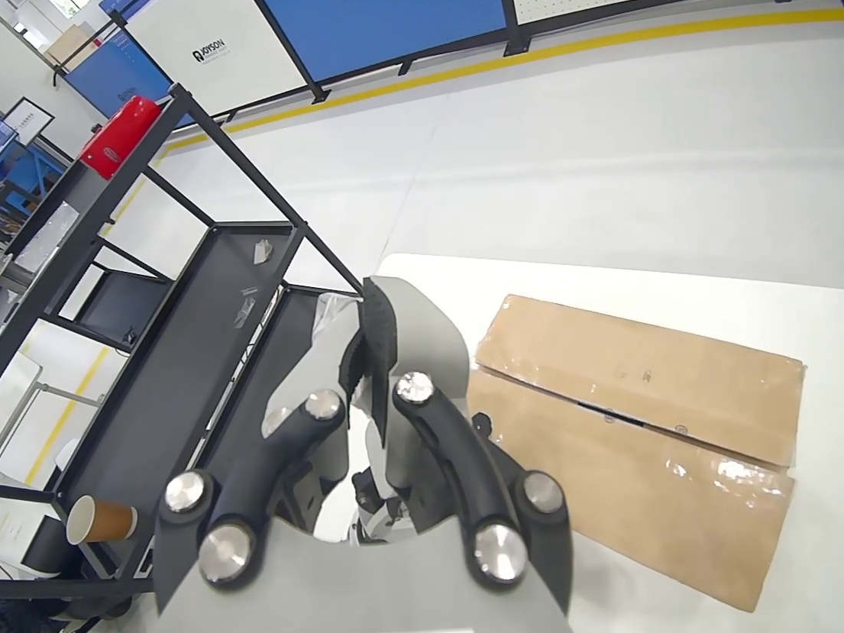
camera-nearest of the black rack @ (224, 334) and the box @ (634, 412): the box
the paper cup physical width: 2.9 inches
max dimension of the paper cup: 4.7 inches
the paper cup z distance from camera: 24.4 inches
